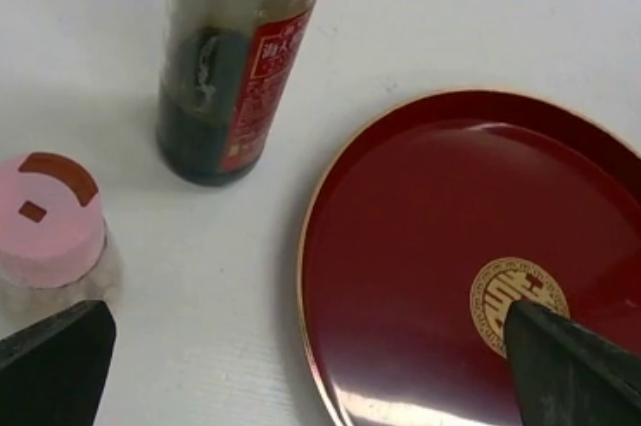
the pink-capped jar seen at (42, 221) ahead of fingertips along the gripper's axis ... 9 cm
TCP to the red tray seen at (374, 388) along tool axis ... 9 cm
the red tray seen at (374, 388) lateral offset from jaws ... Right by 3 cm
L/R of the pink-capped jar seen at (42, 221) w.r.t. gripper ... Left
